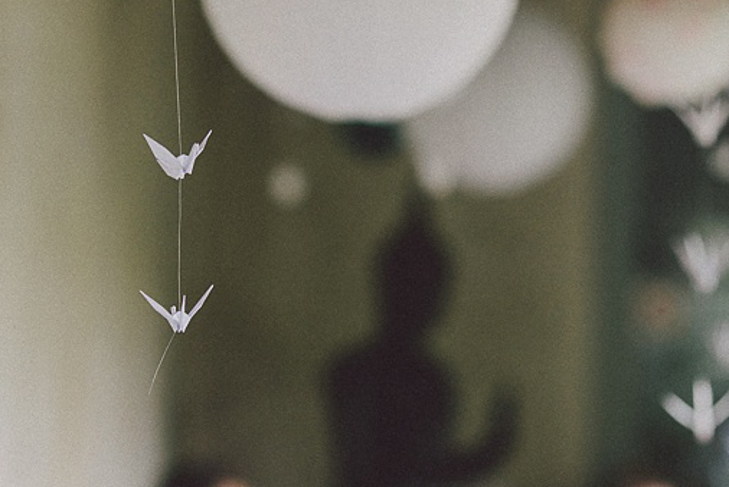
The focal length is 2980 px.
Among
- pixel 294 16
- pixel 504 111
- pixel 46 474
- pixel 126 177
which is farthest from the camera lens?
pixel 504 111

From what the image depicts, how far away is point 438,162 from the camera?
12923mm

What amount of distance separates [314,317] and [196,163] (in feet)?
4.36

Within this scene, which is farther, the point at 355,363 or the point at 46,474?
the point at 355,363

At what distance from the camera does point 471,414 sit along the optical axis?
13164 mm

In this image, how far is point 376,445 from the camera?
1250 cm

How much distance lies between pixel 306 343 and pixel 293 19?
8.92 meters

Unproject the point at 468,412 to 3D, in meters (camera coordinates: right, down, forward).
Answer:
(0.46, 0.75, 13.16)

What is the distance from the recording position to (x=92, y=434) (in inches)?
378

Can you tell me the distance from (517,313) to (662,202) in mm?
898

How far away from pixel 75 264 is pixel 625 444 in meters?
4.68

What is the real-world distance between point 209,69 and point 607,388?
227 cm

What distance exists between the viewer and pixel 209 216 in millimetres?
13198

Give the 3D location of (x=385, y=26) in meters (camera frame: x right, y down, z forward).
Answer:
(0.03, -0.31, 4.34)

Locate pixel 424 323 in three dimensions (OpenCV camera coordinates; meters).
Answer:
(0.27, 0.36, 13.34)

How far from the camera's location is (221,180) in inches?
518

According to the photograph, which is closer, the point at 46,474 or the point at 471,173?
the point at 46,474

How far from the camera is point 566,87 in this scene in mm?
13383

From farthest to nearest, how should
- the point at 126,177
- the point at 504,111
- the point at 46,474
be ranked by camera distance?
the point at 504,111, the point at 126,177, the point at 46,474

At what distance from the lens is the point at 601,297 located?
13.3 metres

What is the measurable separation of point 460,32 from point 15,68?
3465 mm

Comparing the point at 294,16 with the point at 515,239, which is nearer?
the point at 294,16

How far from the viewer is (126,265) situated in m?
10.6
